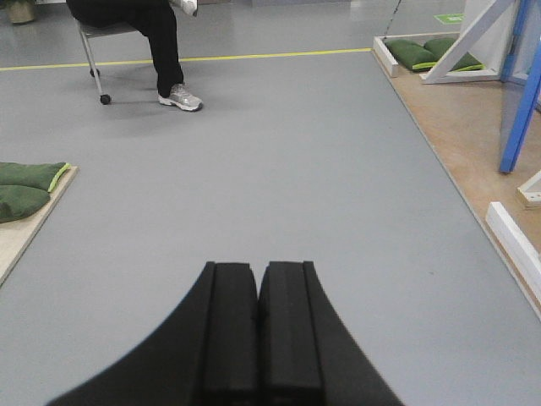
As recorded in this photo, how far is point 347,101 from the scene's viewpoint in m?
2.291

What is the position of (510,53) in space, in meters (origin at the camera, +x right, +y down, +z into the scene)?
(1.301, -0.697, 2.207)

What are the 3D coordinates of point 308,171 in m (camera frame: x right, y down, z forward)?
(0.197, -0.066, 1.757)

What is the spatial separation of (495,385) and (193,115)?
1.784 meters

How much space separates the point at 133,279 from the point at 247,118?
1.129 metres

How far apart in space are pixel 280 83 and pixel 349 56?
62.3 centimetres

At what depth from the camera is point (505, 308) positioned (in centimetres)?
115.3

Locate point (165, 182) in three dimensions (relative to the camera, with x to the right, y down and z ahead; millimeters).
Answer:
(-400, -21, 1761)

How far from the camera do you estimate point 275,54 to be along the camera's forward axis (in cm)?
298.8

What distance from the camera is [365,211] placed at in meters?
1.523

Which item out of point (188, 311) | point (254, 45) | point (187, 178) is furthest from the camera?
point (254, 45)

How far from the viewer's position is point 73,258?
1427 millimetres

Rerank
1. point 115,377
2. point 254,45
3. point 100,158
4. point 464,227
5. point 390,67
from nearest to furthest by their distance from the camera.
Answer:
point 115,377
point 464,227
point 100,158
point 390,67
point 254,45

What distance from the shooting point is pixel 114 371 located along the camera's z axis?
93 mm

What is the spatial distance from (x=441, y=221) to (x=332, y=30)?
2.324 m

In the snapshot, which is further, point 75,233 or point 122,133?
point 122,133

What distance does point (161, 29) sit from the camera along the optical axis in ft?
7.022

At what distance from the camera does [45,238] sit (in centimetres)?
151.9

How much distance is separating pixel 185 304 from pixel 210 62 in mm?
2976

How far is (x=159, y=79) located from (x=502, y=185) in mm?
1720

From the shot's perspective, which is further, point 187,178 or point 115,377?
point 187,178

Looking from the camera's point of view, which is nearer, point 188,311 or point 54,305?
point 188,311

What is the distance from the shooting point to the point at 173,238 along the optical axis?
1.471m
